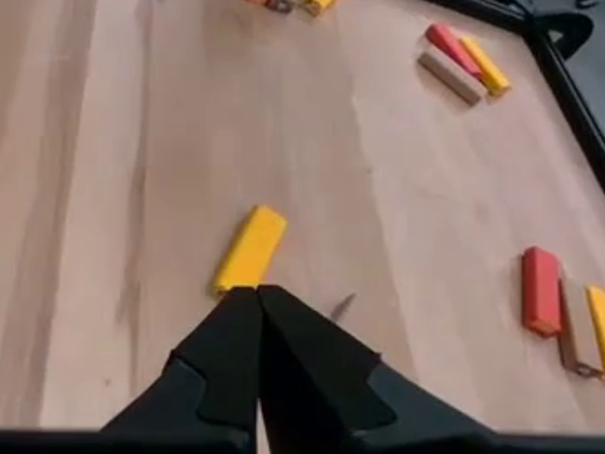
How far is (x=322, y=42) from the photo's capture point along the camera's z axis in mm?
562

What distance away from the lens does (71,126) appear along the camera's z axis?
366 mm

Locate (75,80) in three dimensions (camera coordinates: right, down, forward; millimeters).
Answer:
(-159, -102, 388)

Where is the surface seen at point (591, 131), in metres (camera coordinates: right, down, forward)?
(0.305, -0.104, 0.686)

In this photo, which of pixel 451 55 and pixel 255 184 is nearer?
pixel 255 184

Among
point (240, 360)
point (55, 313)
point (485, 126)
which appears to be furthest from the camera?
point (485, 126)

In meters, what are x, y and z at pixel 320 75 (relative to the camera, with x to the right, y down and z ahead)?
(0.014, -0.136, 0.533)

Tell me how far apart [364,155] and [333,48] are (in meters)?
0.132

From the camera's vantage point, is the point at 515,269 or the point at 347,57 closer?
the point at 515,269

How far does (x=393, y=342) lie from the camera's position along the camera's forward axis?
40.6 cm

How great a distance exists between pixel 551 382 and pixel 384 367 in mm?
429

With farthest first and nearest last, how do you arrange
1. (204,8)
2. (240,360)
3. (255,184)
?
(204,8)
(255,184)
(240,360)

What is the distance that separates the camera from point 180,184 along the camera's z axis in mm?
386

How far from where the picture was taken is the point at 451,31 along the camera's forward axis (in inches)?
27.60

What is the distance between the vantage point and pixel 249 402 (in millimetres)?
64

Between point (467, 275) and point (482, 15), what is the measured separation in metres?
0.410

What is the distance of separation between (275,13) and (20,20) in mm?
243

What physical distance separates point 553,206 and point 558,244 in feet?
0.154

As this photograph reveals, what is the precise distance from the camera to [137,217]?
0.355m

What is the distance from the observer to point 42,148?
346 mm

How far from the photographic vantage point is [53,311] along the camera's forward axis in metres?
0.297

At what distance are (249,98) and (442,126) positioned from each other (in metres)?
0.205

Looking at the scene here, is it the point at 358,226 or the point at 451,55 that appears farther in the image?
the point at 451,55
